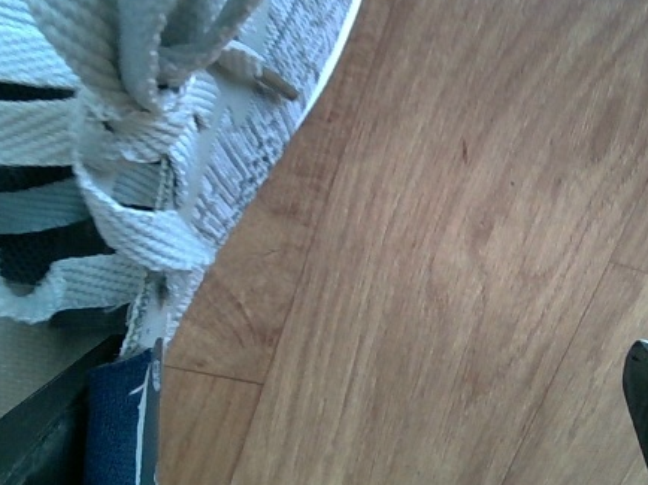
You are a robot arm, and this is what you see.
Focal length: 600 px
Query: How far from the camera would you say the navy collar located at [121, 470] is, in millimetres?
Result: That's 77 mm.
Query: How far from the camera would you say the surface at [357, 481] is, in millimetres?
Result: That's 228 mm.
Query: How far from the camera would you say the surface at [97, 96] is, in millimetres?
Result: That's 66 mm.
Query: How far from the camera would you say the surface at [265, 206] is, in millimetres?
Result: That's 183 mm.
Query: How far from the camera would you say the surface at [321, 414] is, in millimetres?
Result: That's 214 mm.
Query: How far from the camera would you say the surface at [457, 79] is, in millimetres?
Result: That's 180 mm.
